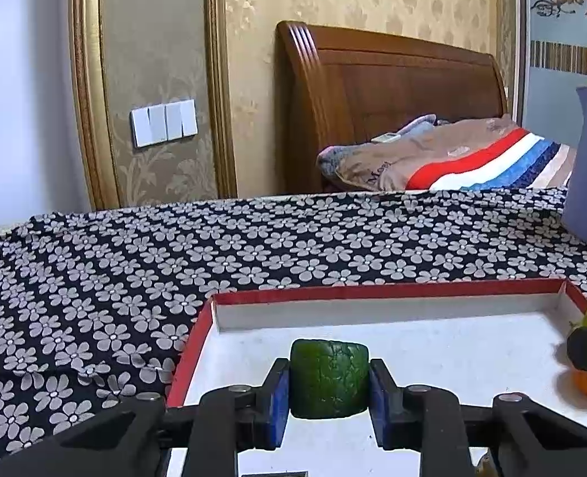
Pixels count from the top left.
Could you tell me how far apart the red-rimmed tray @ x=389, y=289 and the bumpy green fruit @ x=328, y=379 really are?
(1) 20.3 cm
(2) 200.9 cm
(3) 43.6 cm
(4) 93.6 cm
1
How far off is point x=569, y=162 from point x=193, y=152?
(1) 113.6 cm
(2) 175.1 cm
2
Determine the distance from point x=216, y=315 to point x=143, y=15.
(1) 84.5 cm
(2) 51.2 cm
1
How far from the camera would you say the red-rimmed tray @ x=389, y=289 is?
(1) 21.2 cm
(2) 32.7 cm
2
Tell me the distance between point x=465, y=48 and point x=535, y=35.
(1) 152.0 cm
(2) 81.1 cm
1
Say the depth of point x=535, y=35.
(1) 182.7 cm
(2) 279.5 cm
2
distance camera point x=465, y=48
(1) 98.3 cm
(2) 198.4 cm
2
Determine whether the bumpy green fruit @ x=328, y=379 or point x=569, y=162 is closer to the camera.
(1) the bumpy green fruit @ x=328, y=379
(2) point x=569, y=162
1
